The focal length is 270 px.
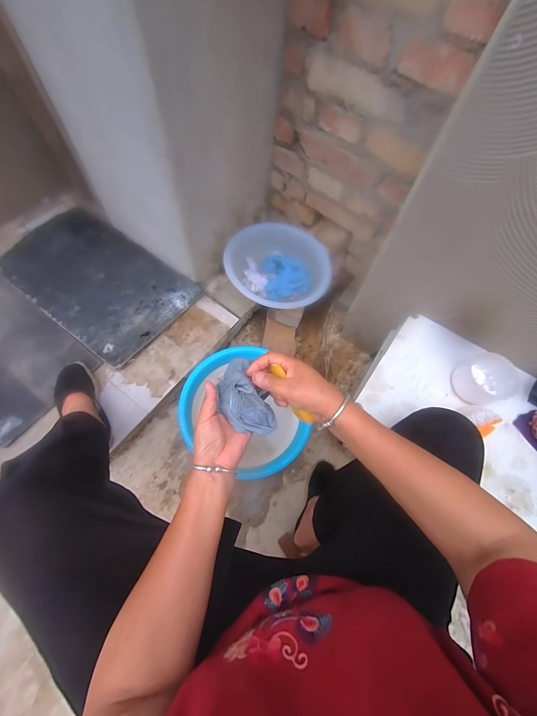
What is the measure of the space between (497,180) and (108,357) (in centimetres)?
92.6

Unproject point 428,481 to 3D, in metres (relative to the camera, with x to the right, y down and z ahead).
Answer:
(0.170, 0.131, 0.285)

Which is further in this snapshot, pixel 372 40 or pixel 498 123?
pixel 372 40

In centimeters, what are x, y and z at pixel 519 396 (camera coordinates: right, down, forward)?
(57.2, 8.8, 60.9)

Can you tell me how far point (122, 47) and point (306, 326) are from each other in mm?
775

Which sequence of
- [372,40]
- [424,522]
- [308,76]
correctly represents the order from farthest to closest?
[308,76]
[372,40]
[424,522]

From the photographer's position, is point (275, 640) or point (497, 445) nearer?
point (275, 640)

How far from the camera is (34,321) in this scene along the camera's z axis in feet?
2.419

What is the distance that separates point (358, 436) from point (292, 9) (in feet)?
2.606

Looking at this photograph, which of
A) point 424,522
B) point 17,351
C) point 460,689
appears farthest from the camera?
point 17,351

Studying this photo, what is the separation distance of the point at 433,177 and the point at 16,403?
3.464ft

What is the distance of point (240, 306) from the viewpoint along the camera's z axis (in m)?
0.854

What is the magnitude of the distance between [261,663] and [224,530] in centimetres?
15.6

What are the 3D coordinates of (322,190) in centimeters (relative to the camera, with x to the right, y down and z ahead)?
(15.5, -48.3, 77.3)

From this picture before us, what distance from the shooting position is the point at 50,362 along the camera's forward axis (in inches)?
27.74

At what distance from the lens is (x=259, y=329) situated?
0.938 meters

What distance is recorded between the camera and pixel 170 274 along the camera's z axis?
2.695 feet

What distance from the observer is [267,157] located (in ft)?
2.472

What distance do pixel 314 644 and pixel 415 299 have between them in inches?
27.77

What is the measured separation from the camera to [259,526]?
0.688 metres

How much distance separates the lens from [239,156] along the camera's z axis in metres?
0.649

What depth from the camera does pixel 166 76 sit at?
41.3 centimetres

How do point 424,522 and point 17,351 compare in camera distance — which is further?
point 17,351
